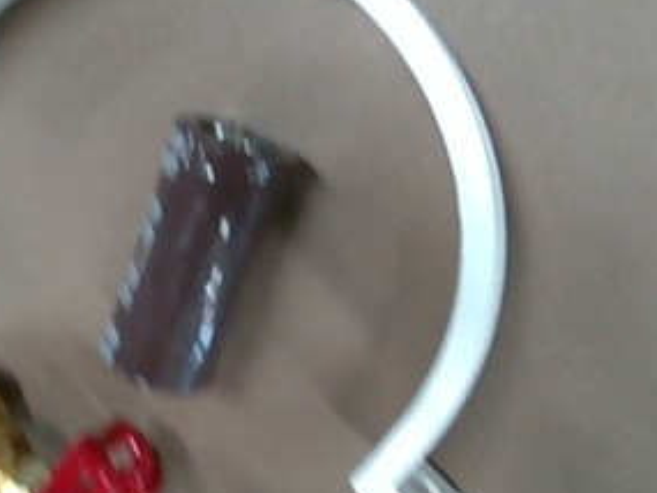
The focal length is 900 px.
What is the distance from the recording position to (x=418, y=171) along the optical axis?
211mm

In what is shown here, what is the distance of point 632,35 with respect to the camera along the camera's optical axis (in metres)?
0.195

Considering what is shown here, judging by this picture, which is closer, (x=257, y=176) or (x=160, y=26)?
(x=257, y=176)

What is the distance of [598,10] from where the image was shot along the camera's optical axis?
0.643 feet

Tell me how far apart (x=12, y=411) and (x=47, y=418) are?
11 millimetres

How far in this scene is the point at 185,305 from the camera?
20.4 centimetres

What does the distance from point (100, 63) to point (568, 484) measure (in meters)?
0.155

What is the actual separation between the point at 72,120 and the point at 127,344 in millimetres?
64

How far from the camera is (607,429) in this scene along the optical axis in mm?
211

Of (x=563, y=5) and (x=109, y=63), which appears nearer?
(x=563, y=5)

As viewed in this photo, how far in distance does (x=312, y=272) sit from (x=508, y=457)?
0.065 meters

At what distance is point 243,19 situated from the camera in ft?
0.706

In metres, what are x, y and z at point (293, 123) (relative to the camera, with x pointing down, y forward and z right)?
(-0.030, 0.217, -0.009)

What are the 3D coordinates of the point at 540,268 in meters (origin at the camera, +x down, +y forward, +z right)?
(0.005, 0.209, 0.048)

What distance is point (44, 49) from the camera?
0.752 ft

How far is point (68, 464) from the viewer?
0.674 feet

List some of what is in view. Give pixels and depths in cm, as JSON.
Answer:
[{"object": "white curved clip", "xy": [482, 217], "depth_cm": 18.7}, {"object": "dark brown cylindrical capacitor", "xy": [199, 252], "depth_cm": 20.0}]

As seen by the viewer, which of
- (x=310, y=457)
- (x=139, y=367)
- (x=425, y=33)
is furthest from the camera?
(x=310, y=457)
